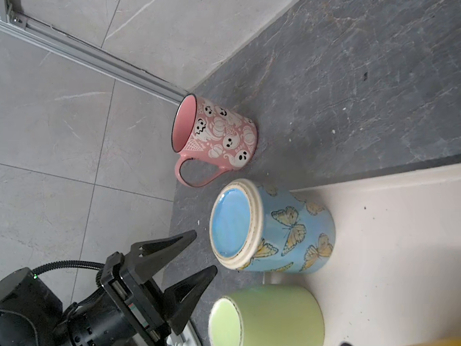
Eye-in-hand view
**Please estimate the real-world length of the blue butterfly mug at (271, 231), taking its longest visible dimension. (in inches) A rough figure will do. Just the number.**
5

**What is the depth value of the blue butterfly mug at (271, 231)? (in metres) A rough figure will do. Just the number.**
0.26

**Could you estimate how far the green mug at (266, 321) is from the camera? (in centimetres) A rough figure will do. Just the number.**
27

